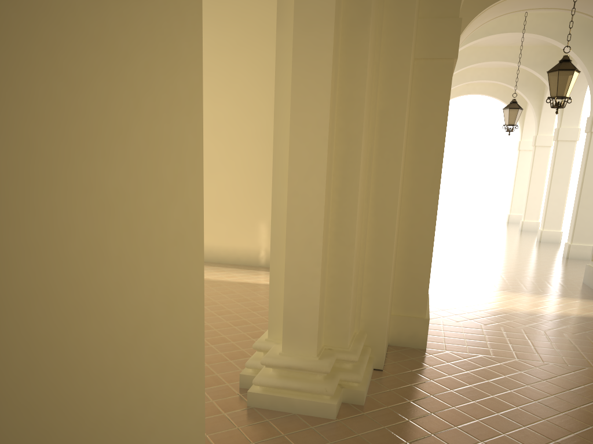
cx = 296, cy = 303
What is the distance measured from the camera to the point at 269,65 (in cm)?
1073

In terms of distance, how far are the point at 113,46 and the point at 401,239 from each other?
6.34 m

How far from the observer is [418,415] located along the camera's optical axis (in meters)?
4.92

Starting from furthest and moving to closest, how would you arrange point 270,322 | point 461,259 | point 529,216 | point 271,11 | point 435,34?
point 529,216, point 461,259, point 271,11, point 435,34, point 270,322

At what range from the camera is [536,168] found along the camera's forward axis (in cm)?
2151

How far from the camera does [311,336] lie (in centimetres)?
490

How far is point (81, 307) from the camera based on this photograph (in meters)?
0.41

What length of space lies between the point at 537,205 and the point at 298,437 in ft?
68.8

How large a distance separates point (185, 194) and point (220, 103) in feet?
37.9

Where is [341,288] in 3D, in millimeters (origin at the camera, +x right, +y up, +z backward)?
(449, 146, -5072)

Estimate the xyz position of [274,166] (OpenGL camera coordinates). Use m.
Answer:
(-0.21, 1.33, -4.94)

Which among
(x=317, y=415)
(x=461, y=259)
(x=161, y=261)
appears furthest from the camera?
(x=461, y=259)

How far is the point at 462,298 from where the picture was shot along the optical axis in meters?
9.62

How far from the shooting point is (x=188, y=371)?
2.03 ft

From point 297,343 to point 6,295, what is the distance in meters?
4.64

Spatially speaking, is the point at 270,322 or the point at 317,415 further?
the point at 270,322

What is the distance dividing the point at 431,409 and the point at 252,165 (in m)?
7.89

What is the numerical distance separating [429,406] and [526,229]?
19576mm

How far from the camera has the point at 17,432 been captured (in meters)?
0.35

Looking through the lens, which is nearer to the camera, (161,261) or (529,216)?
(161,261)

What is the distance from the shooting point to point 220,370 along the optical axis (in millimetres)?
5795

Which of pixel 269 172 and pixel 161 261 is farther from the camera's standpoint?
pixel 269 172

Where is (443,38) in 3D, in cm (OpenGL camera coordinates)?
(170, 305, -584)
